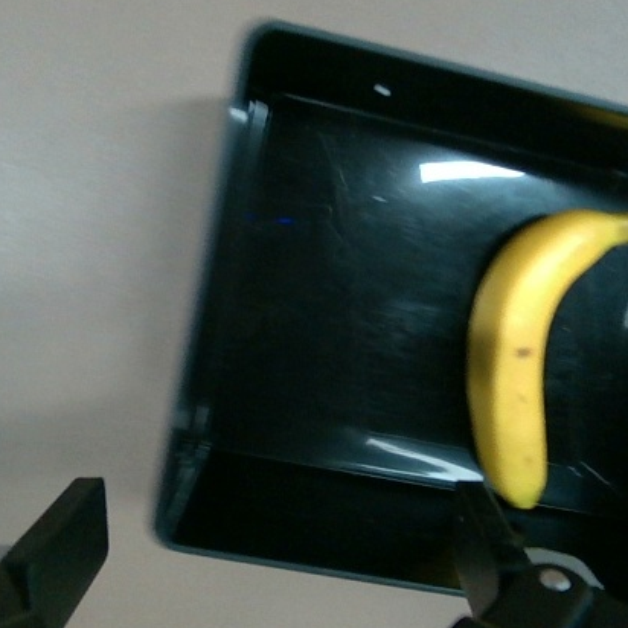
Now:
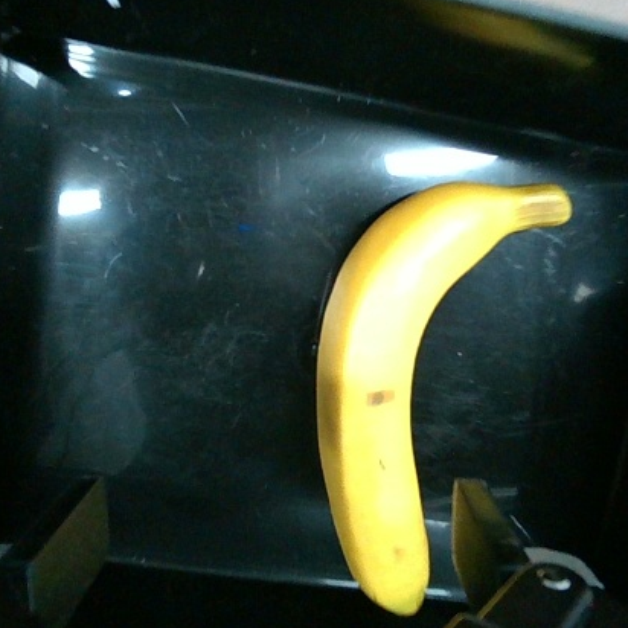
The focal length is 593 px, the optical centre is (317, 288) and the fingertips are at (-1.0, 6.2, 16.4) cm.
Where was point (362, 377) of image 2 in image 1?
[512, 338]
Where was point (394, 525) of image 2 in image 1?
[527, 442]
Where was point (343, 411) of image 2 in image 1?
[498, 360]
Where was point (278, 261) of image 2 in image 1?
[445, 259]
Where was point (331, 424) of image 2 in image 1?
[485, 371]
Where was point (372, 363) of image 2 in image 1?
[519, 329]
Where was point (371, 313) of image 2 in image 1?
[521, 296]
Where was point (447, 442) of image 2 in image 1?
[554, 392]
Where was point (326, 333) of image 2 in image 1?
[480, 309]
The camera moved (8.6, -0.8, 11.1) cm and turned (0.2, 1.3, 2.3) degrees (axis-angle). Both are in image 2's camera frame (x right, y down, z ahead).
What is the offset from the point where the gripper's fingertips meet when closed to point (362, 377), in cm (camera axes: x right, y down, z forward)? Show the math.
Same point in image 1: (512, 338)
Lens distortion: small
Without the rotation = (512, 338) rotated by (-0.2, -1.3, -2.3) degrees = (499, 332)
Disparity in x = 499 - 362 = 137 px
Pixels from centre = 499 - 317 = 182 px
Depth = (focal length × move right - pixels from centre × move ahead) / disparity = (593 × 8.6 - 182 × 11.1) / 137 = (5099.8 - 2020.2) / 137 = 3079.6 / 137 = 22.5 cm
Right of the camera = (x - centre x) × depth / focal length = (362 - 317) × 22.5 / 593 = 1.7 cm
Down from the camera = (y - centre y) × depth / focal length = (377 - 288) × 22.5 / 593 = 3.4 cm
From the fingertips = (right, down, depth) - fingertips = (1.7, 3.4, 22.5) - (-1.0, 6.2, 16.4) = (2.7, -2.8, 6.1) cm
Between the fingers? no
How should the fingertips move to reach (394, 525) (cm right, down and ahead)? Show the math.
Same point in image 1: (527, 442)
Lens distortion: small
Without the rotation = (527, 442) rotated by (-0.2, -1.3, -2.3) degrees = (518, 435)
Disparity in x = 518 - 394 = 124 px
Pixels from centre = 518 - 317 = 201 px
Depth = (focal length × move right - pixels from centre × move ahead) / disparity = (593 × 8.6 - 201 × 11.1) / 124 = (5099.8 - 2231.1) / 124 = 2868.7 / 124 = 23.1 cm
Right of the camera = (x - centre x) × depth / focal length = (394 - 317) × 23.1 / 593 = 3.0 cm
Down from the camera = (y - centre y) × depth / focal length = (525 - 288) × 23.1 / 593 = 9.2 cm
From the fingertips = (right, down, depth) - fingertips = (3.0, 9.2, 23.1) - (-1.0, 6.2, 16.4) = (4.0, 3.0, 6.7) cm
Between the fingers? no
